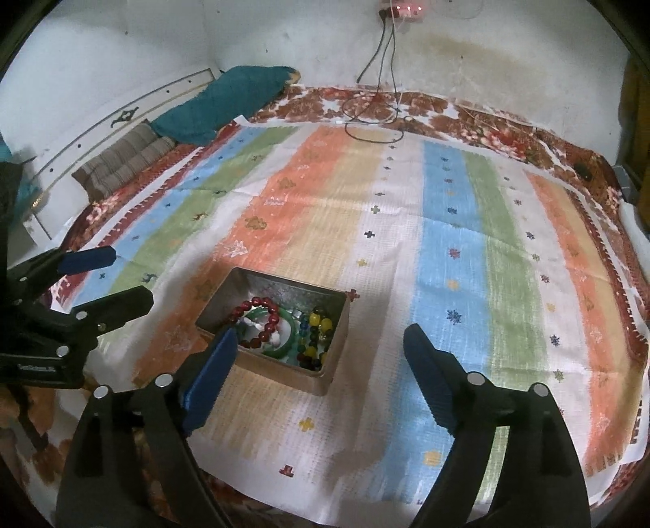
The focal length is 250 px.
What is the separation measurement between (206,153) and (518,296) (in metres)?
0.859

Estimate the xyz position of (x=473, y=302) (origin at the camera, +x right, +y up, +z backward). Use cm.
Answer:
(21.0, -5.1, -30.4)

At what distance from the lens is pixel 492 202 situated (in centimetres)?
44.6

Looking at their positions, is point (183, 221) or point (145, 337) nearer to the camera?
point (145, 337)

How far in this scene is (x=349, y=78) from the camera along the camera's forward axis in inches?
34.55

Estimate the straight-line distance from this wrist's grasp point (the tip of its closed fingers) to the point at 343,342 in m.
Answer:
0.153

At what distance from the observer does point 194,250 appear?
1.271 ft

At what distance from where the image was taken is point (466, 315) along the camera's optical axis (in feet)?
0.951

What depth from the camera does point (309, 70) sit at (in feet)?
2.944

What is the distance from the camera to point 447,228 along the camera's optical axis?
15.10 inches

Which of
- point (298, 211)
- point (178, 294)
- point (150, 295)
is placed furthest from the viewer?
point (298, 211)

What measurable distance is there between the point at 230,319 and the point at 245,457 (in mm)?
166

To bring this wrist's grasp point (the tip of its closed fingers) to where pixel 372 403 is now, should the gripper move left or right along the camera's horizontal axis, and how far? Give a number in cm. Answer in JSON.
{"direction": "right", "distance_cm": 4.6}

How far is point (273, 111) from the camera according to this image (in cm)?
84.1

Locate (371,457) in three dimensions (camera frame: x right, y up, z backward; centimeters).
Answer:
(4.4, -17.8, -17.9)

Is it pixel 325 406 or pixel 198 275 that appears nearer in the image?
pixel 325 406

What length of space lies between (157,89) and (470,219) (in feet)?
4.248

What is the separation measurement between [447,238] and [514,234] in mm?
172

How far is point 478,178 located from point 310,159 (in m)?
0.424

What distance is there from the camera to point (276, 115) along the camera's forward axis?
817 mm

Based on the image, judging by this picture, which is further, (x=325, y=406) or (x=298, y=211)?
(x=298, y=211)

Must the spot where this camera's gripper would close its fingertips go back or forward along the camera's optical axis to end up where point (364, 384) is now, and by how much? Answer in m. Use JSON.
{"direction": "forward", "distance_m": 0.113}

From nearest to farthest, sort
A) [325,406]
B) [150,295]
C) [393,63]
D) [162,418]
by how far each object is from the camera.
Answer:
[162,418], [150,295], [325,406], [393,63]

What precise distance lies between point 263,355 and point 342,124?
738 millimetres

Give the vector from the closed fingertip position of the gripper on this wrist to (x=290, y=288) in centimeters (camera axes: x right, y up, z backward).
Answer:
(-3.9, 1.2, -14.7)

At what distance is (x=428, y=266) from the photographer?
0.345 m

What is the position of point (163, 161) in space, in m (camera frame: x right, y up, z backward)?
(-0.552, 0.359, -0.676)
